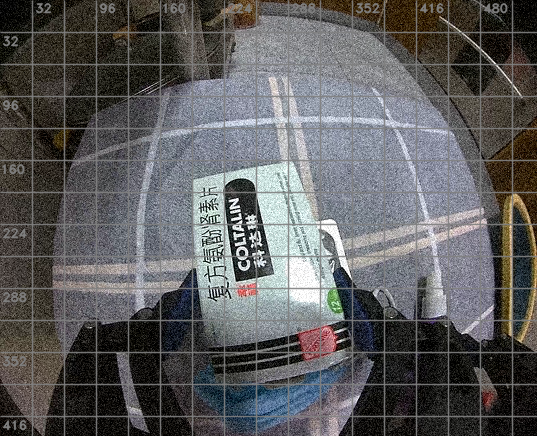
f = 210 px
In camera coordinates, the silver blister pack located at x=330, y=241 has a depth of 0.138 m.
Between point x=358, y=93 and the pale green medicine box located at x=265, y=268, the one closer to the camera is the pale green medicine box located at x=265, y=268.
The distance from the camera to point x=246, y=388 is 0.081 m.
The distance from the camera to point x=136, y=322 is 0.065 m.
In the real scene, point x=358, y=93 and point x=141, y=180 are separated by 0.243 m, point to point.
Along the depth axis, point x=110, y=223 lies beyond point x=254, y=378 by 0.057 m.
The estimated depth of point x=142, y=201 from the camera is 0.140 m.
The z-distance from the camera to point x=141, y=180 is 0.145 m.
